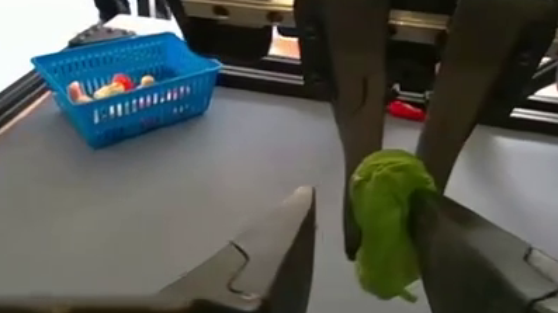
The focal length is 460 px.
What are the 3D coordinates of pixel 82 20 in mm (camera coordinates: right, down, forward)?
(-1217, -853, 2917)

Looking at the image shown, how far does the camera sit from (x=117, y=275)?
33.4 cm

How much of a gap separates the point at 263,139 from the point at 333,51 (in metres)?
0.345

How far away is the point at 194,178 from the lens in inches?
16.58

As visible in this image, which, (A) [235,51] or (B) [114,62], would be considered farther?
(B) [114,62]

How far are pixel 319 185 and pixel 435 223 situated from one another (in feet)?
1.096

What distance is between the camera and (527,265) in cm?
6.6

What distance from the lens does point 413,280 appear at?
10.5 centimetres

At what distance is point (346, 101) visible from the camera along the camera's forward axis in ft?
0.420

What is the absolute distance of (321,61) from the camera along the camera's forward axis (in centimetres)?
15.3

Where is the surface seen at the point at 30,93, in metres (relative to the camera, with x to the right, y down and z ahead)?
(-0.263, -0.068, 0.509)

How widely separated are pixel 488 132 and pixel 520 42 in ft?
1.406

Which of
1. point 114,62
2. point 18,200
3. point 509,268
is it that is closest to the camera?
point 509,268

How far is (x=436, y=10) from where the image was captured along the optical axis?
0.146m

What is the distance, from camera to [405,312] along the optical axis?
1.042 ft

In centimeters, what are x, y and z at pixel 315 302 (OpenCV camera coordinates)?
(2.6, 10.1, 32.2)

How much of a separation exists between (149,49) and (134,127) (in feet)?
0.412

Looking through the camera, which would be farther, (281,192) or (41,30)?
(41,30)

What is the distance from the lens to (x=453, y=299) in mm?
80

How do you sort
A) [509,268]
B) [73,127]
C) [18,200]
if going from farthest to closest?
1. [73,127]
2. [18,200]
3. [509,268]

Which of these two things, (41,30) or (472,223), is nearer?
(472,223)

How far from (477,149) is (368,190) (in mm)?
428

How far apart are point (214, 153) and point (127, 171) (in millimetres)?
80
